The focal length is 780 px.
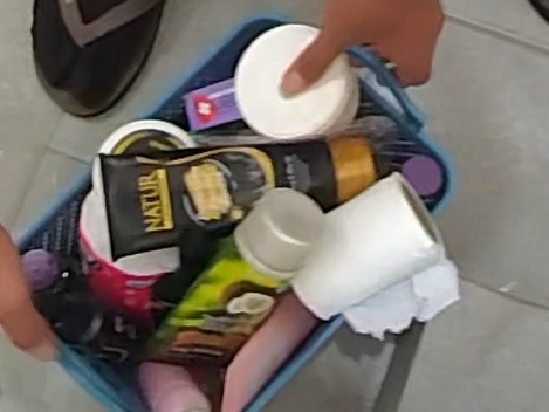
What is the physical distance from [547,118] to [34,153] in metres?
0.467

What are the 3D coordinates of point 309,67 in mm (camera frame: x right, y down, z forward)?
(23, -93, 524)

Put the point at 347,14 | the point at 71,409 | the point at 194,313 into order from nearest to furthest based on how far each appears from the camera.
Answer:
the point at 347,14 → the point at 194,313 → the point at 71,409

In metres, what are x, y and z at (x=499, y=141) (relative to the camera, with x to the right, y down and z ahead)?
(0.202, -0.058, 0.712)

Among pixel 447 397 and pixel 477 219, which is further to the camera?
pixel 477 219

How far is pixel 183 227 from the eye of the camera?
54.3 centimetres

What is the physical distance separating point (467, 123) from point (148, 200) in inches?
12.54

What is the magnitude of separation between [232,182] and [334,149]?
0.076 metres

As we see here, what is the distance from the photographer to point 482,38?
2.347ft

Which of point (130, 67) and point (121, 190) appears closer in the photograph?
point (121, 190)

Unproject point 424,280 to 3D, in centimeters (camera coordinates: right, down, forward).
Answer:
(10.5, 5.2, 55.4)

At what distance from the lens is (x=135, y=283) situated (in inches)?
22.87

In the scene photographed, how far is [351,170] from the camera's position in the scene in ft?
1.801

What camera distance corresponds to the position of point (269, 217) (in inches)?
18.77

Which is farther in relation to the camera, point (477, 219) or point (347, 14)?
point (477, 219)

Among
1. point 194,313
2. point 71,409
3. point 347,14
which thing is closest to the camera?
point 347,14

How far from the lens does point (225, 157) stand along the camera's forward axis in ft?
1.809

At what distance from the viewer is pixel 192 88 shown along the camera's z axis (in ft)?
1.985

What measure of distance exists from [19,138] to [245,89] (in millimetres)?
263

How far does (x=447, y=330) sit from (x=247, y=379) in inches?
5.90

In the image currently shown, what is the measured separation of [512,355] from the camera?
57.4cm

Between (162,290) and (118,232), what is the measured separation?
59 mm

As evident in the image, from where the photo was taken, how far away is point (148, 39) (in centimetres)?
71.7
